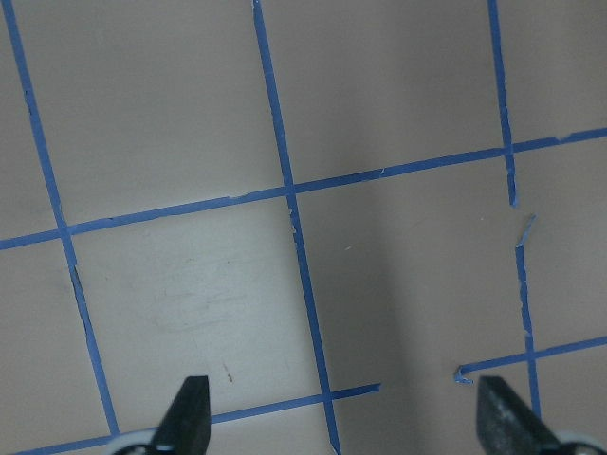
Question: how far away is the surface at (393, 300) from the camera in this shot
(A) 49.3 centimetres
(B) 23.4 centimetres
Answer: (A) 49.3 centimetres

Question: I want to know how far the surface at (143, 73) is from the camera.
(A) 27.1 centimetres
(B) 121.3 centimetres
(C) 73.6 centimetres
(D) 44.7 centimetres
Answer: (D) 44.7 centimetres

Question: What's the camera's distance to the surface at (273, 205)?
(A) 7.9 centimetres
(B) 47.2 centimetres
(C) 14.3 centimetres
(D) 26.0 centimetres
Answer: (B) 47.2 centimetres

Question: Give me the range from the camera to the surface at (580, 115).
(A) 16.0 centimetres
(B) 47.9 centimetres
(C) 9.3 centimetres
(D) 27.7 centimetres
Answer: (B) 47.9 centimetres

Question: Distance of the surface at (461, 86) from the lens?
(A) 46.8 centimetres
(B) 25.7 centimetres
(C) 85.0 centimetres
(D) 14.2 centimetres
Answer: (A) 46.8 centimetres

